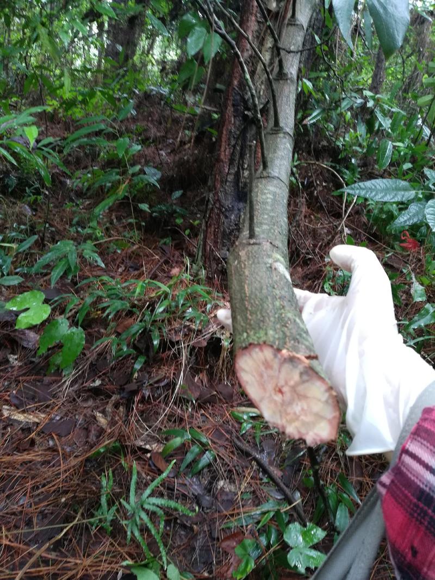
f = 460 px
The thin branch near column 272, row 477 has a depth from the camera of 73.7 cm.
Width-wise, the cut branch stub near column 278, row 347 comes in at 8.2 cm.
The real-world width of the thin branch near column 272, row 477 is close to 1.1 cm.
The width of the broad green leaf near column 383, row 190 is 4.0 cm.
